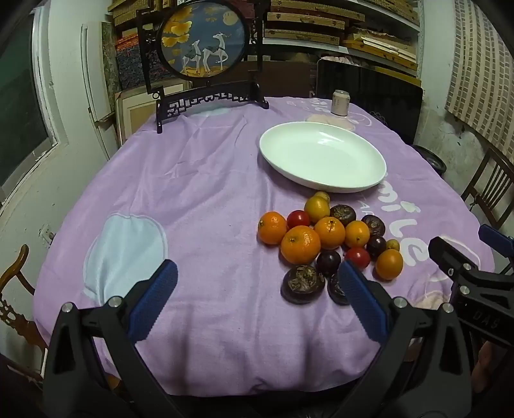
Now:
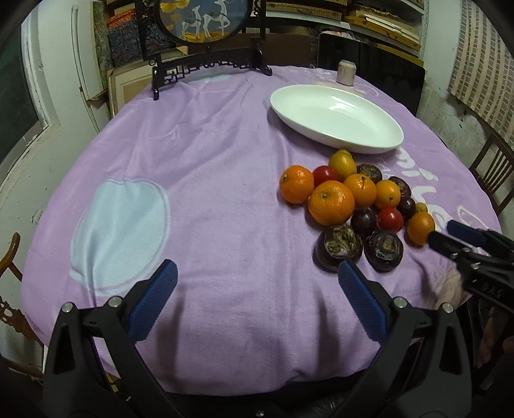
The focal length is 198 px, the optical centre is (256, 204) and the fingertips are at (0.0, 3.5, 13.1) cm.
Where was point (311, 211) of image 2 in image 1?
[282, 252]
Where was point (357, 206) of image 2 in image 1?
[325, 247]
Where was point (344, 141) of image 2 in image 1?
[323, 184]
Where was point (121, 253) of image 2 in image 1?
[126, 279]
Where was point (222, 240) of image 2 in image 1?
[206, 273]
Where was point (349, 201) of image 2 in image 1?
[313, 245]
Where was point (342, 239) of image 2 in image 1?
[303, 277]
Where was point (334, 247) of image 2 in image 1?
[296, 284]
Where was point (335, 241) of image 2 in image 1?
[297, 279]
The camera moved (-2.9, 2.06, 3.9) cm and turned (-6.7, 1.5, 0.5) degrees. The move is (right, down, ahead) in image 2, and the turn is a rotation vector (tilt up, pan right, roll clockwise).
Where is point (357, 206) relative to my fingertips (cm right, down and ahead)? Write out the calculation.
Match in image 1: (325, 247)
Lens distortion: too large to triangulate
Depth by eye ~ 18.5 cm
Right of the camera ~ 10.3 cm
Down from the camera ~ 0.2 cm
From the fingertips = (right, down, depth) - fingertips = (10.3, 0.2, 18.5) - (0.0, 3.5, 13.1) = (10.3, -3.3, 5.4) cm
Between the fingers? no
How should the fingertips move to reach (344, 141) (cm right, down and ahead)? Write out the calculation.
Match in image 1: (323, 184)
Lens distortion: too large to triangulate
Depth by eye ~ 23.1 cm
Right of the camera ~ 11.4 cm
Down from the camera ~ -8.1 cm
From the fingertips = (right, down, depth) - fingertips = (11.4, -8.1, 23.1) - (0.0, 3.5, 13.1) = (11.4, -11.6, 10.0) cm
Between the fingers? no
